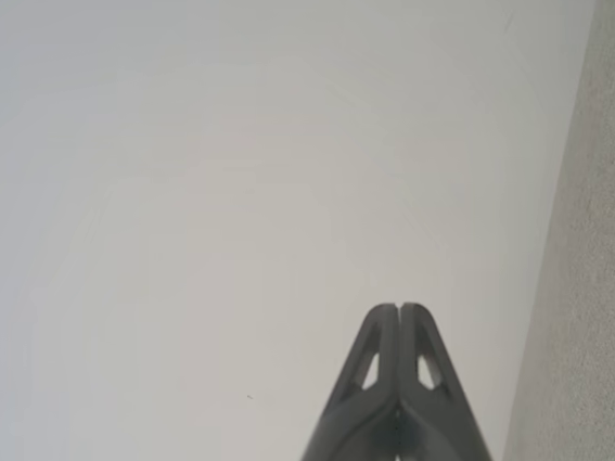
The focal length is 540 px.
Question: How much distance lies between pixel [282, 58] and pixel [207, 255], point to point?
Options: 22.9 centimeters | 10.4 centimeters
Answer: 22.9 centimeters

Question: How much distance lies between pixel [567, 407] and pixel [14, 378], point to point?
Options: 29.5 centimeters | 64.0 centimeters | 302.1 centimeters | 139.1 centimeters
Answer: 64.0 centimeters

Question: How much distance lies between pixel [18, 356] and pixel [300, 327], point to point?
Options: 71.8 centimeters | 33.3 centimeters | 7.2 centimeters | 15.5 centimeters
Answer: 33.3 centimeters

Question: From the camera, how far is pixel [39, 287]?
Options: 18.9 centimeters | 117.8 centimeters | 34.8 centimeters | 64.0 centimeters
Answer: 64.0 centimeters

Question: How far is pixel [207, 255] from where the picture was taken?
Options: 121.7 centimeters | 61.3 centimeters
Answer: 61.3 centimeters

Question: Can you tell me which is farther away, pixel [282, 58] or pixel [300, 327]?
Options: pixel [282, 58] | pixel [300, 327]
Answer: pixel [300, 327]

